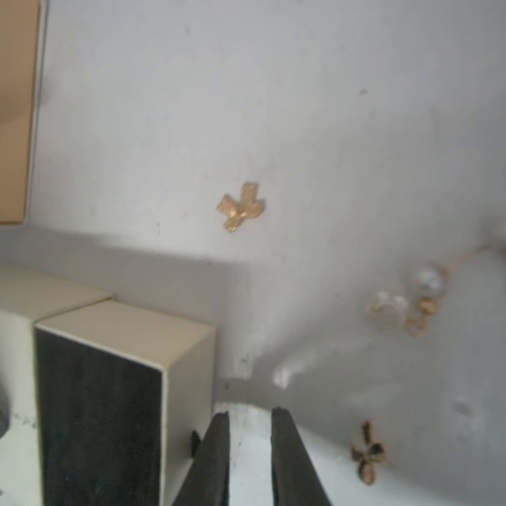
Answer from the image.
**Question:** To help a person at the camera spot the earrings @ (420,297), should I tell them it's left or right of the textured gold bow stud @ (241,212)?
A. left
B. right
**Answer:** B.

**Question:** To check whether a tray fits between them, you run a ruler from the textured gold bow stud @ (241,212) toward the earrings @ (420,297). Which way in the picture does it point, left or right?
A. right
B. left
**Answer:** A.

